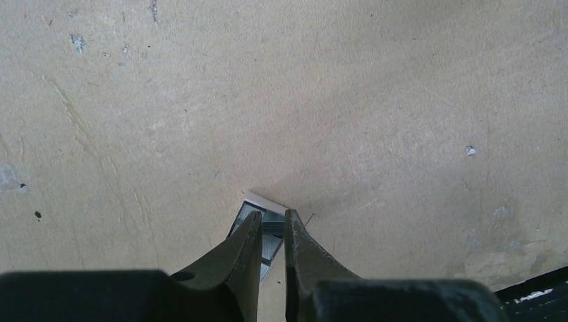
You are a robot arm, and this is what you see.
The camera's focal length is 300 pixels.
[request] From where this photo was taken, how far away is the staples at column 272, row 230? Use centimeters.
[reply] 16.7 cm
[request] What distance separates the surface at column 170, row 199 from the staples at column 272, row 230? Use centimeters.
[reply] 6.0 cm
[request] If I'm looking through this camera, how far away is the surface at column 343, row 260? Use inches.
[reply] 7.1 in
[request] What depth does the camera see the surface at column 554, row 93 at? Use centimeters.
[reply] 15.7 cm
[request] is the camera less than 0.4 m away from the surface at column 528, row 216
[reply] Yep
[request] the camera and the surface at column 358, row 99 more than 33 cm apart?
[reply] Nope
